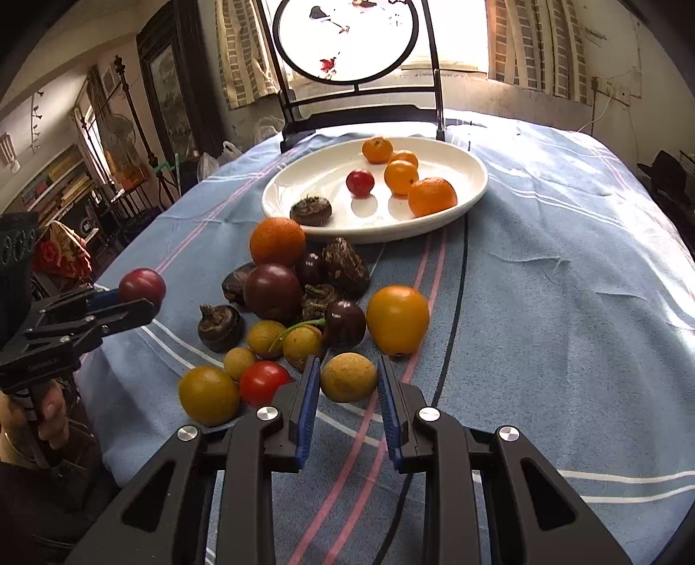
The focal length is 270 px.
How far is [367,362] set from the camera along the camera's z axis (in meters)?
0.117

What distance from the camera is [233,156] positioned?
1.168m

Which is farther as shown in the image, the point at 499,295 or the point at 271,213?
the point at 271,213

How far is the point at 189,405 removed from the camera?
126mm

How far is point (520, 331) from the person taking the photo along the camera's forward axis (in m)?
0.147

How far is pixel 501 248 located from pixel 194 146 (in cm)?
183.0

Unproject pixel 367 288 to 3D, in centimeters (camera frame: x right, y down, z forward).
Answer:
(1.3, -0.5, 19.2)

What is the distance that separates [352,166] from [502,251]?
0.819 ft

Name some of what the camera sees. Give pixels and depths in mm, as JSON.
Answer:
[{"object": "red tomato", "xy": [263, 383], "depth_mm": 136}, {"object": "small tan fruit", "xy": [348, 377], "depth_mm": 110}, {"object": "purple plum", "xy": [273, 291], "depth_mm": 162}, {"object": "yellow-orange fruit", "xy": [398, 320], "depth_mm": 142}]

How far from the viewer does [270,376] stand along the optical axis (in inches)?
5.44

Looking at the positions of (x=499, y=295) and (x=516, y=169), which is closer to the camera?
(x=499, y=295)

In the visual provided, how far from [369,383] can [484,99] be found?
1.255 m

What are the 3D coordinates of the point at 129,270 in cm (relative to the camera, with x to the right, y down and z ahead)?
(-34.1, -3.9, 30.9)

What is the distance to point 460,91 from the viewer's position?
82.4cm

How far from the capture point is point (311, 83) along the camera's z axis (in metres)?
1.038

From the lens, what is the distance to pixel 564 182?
0.900 ft

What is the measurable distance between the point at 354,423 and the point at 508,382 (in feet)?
0.298

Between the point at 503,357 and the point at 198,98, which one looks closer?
the point at 503,357
